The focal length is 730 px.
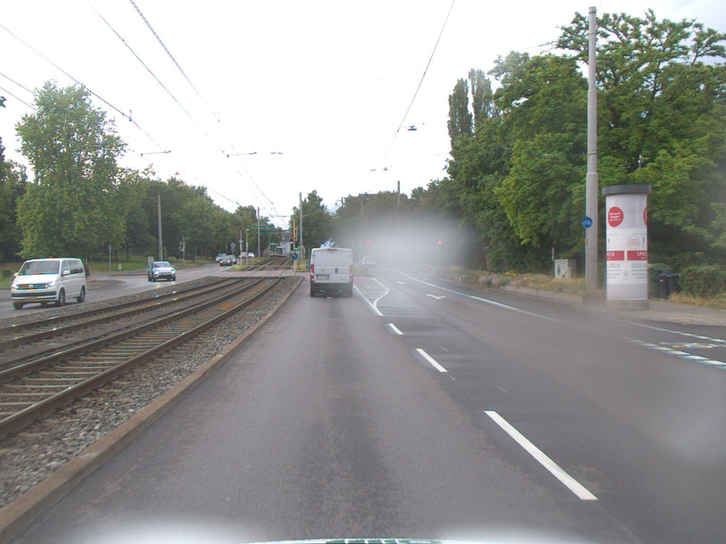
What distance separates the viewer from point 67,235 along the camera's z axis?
61.3 metres

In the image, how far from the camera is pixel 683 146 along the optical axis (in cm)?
3734

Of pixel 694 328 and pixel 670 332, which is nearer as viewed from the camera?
pixel 670 332

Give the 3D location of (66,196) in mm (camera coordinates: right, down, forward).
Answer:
(-24710, -5959, 60473)

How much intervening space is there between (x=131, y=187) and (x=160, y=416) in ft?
200

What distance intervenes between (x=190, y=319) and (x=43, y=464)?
18124mm

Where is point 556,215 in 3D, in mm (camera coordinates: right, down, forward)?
(11032, -3081, 42040)

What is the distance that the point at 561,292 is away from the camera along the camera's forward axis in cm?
3061

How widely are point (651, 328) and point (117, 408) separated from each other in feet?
49.4

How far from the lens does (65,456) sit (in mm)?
5989

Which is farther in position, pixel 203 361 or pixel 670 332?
pixel 670 332

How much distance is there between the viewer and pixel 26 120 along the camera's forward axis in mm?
64442

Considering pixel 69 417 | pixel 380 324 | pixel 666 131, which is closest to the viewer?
pixel 69 417

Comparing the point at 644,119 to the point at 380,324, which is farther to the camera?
the point at 644,119

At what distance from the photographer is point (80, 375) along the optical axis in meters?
11.8

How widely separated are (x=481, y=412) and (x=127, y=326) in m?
14.3

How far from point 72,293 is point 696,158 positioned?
29.3 metres

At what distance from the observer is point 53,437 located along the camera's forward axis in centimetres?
717

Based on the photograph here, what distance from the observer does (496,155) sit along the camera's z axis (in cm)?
5852

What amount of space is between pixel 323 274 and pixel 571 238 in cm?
1759

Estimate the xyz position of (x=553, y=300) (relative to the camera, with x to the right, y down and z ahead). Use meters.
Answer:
(7.82, 1.12, 30.26)

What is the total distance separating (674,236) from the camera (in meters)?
41.6

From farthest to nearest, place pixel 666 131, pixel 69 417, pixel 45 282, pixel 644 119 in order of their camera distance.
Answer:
pixel 644 119
pixel 666 131
pixel 45 282
pixel 69 417
